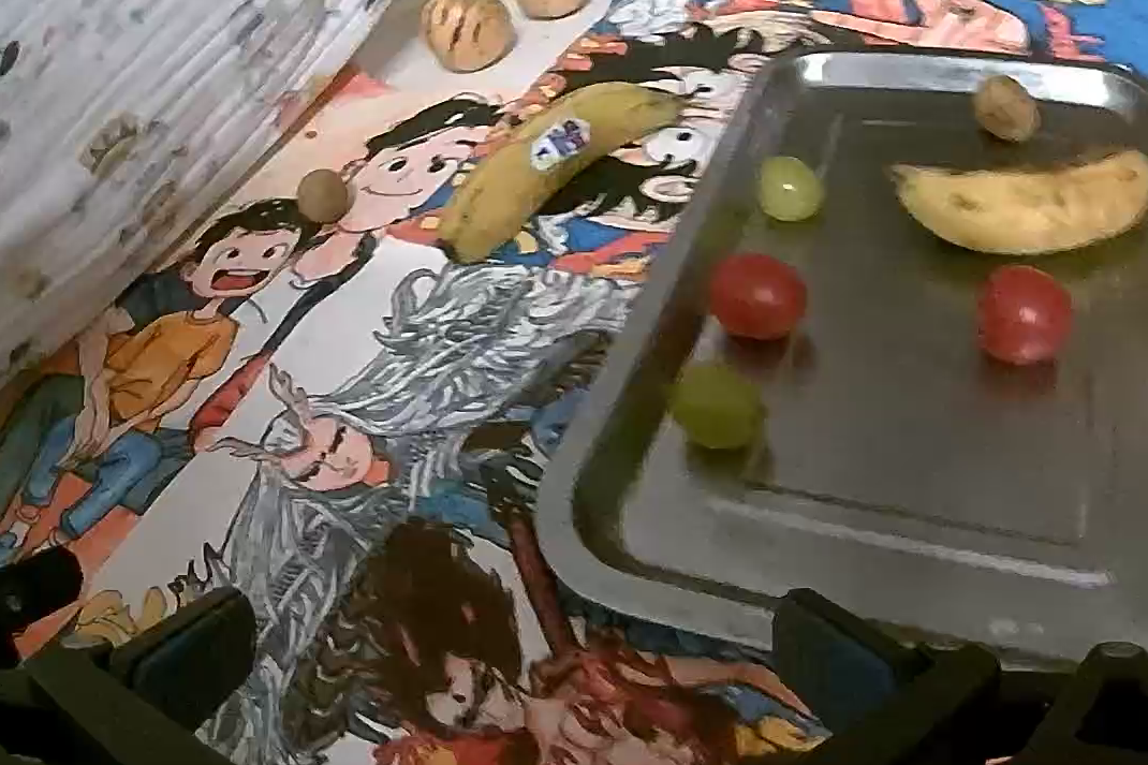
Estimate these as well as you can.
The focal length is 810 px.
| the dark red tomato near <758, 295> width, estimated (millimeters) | 31 |
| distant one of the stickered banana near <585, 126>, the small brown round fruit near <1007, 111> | stickered banana |
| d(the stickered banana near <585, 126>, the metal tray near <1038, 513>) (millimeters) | 241 |
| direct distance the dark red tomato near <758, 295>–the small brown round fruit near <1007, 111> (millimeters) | 153 |
